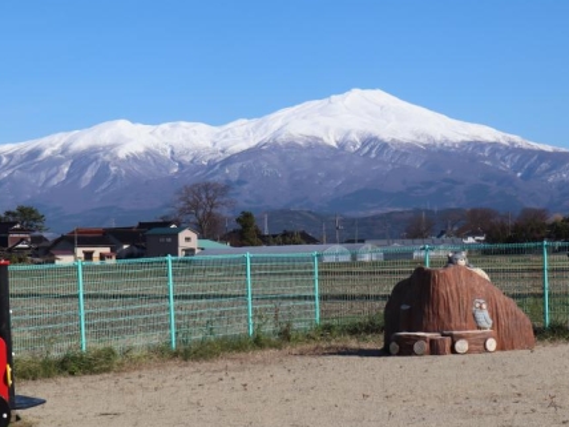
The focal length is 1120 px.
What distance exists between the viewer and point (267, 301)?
2142cm

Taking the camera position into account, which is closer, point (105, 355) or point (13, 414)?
point (13, 414)

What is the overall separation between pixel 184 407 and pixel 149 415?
0.60 metres

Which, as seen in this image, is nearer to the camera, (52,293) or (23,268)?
(23,268)

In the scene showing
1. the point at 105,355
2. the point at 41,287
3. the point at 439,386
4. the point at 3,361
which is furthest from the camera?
the point at 41,287

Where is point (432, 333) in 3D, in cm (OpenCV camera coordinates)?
(226, 182, 1706)

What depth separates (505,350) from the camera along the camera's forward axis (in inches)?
675

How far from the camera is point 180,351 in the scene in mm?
17629

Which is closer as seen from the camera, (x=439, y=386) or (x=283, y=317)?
(x=439, y=386)

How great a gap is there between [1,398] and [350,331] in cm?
992

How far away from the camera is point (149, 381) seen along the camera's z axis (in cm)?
1510

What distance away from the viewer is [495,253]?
25041mm

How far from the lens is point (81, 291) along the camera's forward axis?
1686 centimetres

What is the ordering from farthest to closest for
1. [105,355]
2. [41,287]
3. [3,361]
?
1. [41,287]
2. [105,355]
3. [3,361]

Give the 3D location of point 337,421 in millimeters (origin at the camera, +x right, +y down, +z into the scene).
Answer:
(535, 2110, 11430)

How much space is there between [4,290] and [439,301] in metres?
7.41

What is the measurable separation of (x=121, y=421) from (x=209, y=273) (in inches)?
349

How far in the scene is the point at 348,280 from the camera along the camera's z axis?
22.6 m

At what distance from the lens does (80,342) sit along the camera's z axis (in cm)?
1719

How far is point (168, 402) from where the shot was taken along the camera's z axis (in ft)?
43.0

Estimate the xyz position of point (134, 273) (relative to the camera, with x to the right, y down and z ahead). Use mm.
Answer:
(-2682, 1073, 20195)

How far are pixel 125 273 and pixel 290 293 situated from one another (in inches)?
146

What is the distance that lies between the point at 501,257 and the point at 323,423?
39.3 feet
